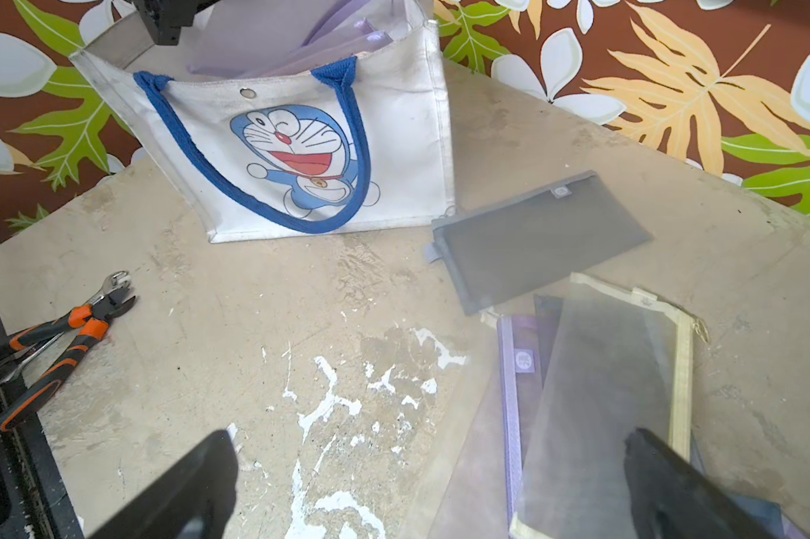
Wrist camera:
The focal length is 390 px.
how much sideways and how much vertical for the gripper to target the canvas bag seen at <403, 123>
Answer in inches. Round it.
left by 1 / up by 0
Teleop check — nudging the hand 5 in forward, would it still be short of the canvas bag seen at <403, 123>? (Y/N)
Y
